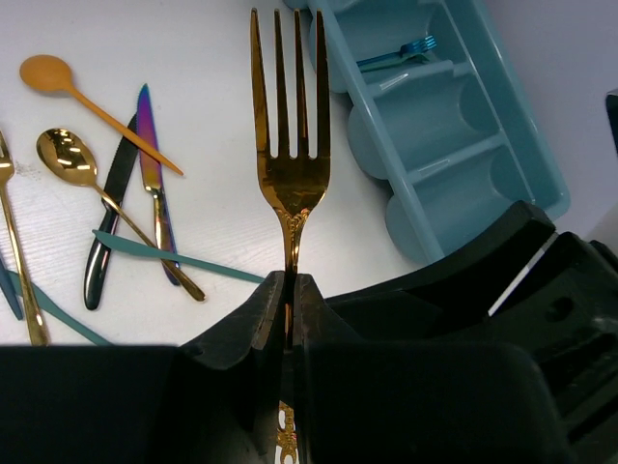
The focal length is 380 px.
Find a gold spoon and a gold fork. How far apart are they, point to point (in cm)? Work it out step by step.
Gold spoon: at (61, 149), depth ≈ 33.4 cm
Gold fork: at (293, 183), depth ≈ 13.5 cm
Offset in the image plane ≈ 22.2 cm
Depth offset = 33.4 - 13.5 = 19.9 cm
Total distance = √(offset in the image plane² + depth offset²) = √(22.2² + 19.9²) = 29.8 cm
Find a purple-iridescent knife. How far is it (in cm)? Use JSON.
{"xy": [151, 166], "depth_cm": 38.3}
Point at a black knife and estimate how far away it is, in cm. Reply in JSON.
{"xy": [123, 163], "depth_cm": 37.2}
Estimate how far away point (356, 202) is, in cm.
49.1
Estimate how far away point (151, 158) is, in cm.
38.5
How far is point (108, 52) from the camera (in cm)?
39.0
